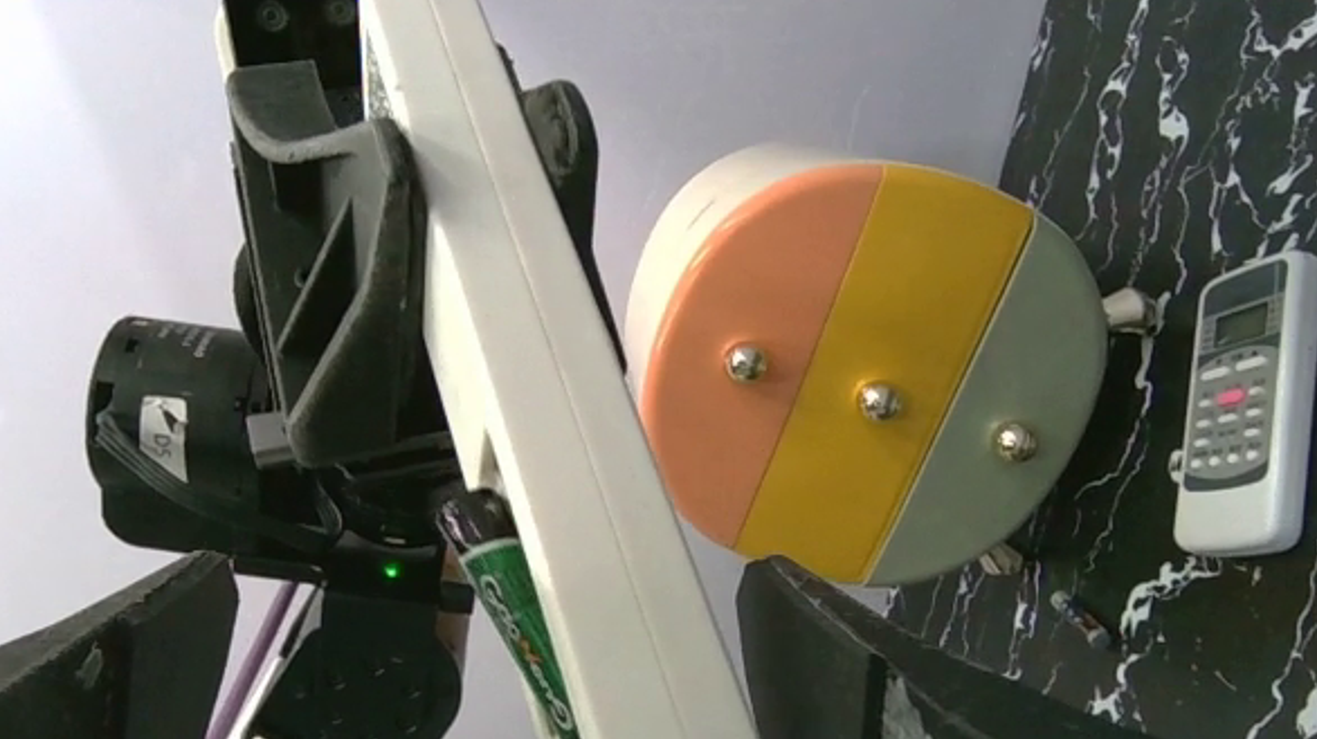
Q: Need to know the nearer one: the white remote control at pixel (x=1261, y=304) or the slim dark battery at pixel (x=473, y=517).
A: the slim dark battery
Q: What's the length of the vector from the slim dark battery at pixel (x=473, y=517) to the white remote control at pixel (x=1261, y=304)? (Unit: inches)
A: about 17 in
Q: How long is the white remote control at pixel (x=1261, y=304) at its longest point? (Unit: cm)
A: about 14 cm
